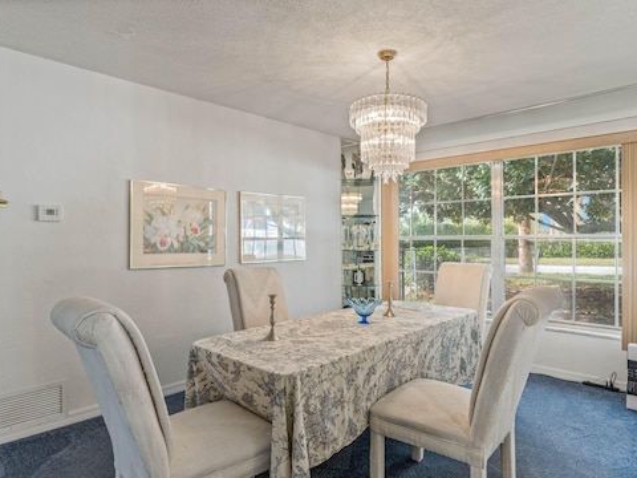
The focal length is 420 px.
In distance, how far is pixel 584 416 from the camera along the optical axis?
291 cm

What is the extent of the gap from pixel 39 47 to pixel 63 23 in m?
0.43

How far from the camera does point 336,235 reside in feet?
15.7

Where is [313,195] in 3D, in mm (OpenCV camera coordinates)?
(-47, -466, 4531)

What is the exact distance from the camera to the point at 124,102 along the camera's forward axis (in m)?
3.17

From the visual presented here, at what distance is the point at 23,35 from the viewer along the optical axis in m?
2.49

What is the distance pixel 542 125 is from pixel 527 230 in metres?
1.00

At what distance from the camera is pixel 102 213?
3052 mm

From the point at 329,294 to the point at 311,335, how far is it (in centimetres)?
238

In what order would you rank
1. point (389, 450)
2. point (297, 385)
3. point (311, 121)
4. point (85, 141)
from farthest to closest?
point (311, 121) → point (85, 141) → point (389, 450) → point (297, 385)

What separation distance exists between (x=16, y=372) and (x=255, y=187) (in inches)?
88.9

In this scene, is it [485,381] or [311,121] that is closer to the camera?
[485,381]

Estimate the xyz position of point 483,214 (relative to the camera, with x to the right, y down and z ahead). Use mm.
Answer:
(1741, -259, 4365)

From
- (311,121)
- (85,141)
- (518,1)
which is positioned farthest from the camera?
(311,121)

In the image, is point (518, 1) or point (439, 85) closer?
point (518, 1)

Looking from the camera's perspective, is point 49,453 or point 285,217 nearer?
point 49,453

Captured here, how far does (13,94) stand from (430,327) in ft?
9.72

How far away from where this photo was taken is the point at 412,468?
2.29 meters

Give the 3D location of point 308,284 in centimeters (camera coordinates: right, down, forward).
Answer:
(-10, 48, 444)

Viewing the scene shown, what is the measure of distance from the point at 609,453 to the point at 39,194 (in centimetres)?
387

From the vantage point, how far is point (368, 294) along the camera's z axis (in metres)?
4.94

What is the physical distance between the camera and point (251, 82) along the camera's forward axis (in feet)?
10.4

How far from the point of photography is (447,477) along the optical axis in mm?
2188
